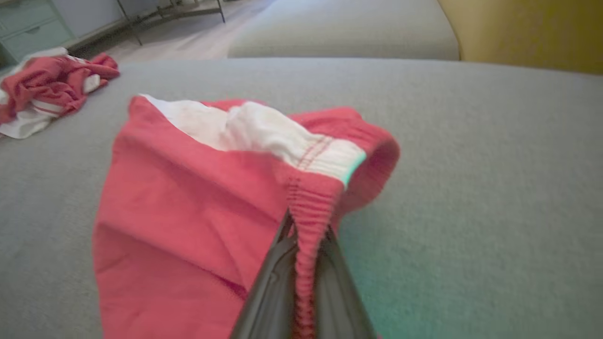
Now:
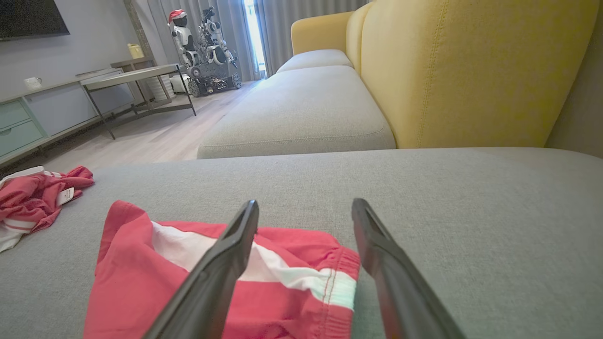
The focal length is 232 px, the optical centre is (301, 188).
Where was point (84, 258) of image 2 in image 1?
[111, 141]
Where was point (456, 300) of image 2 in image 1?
[530, 226]
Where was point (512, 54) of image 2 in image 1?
out of view
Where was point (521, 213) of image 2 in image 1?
out of view
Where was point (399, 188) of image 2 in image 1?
[471, 100]
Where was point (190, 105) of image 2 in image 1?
[219, 10]
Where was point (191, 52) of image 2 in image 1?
out of view
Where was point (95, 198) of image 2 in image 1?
[121, 89]
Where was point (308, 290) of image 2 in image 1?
moved
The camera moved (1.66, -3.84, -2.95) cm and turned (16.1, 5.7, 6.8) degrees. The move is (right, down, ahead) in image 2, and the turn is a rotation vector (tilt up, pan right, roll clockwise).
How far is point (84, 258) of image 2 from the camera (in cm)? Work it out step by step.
Same point in image 1: (111, 141)
Lens distortion: too large to triangulate
Estimated depth ≈ 26.5 cm
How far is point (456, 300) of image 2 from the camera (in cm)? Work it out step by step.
Same point in image 1: (530, 226)
Lens distortion: too large to triangulate
Estimated depth ≈ 17.7 cm
